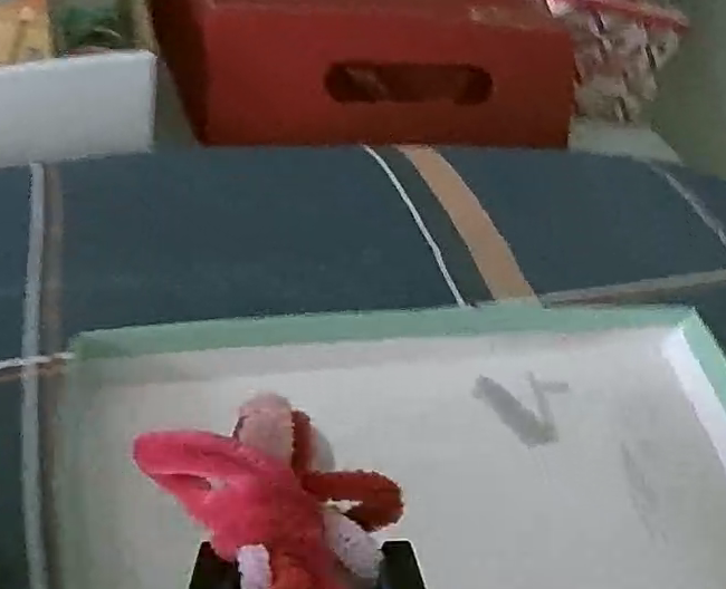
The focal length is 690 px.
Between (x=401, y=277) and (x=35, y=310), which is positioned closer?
(x=35, y=310)

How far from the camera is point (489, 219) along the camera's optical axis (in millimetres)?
393

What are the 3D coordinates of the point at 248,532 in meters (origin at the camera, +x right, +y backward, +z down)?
(-0.018, -0.101, 0.037)

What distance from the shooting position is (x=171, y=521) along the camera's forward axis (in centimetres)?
21.9

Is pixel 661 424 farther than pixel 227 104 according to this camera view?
No

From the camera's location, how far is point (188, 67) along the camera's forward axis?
0.49 meters

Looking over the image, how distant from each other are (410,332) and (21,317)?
0.550ft

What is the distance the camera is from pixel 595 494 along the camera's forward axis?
0.875ft

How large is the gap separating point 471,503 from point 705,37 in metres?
0.98

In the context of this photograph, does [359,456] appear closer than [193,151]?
Yes

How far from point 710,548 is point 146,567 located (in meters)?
0.23

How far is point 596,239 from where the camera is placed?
0.40 metres

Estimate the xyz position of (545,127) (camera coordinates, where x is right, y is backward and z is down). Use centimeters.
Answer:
(16.5, -59.2, -15.2)

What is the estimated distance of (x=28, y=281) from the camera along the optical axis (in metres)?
0.29

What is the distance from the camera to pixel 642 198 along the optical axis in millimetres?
456

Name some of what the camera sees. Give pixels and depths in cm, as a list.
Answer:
- tray [562, 551]: 24.4 cm
- plaid blue cloth [257, 235]: 34.1 cm

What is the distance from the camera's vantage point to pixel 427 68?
1.726 feet

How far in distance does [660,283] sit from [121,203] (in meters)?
0.31
